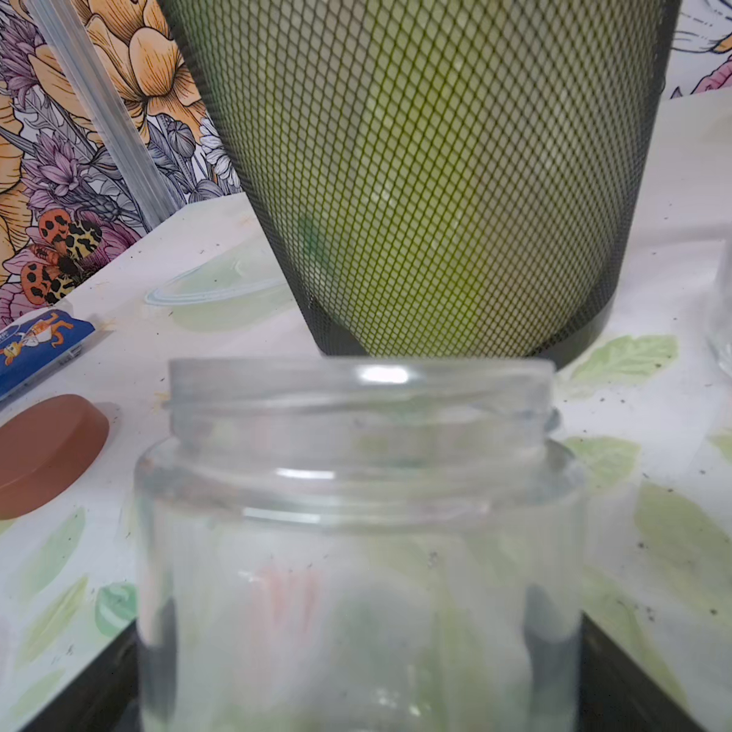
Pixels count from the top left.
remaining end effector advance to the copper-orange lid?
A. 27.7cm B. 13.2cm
B
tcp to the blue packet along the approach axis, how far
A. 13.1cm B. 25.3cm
B
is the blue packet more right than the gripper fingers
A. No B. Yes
A
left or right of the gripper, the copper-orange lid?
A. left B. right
A
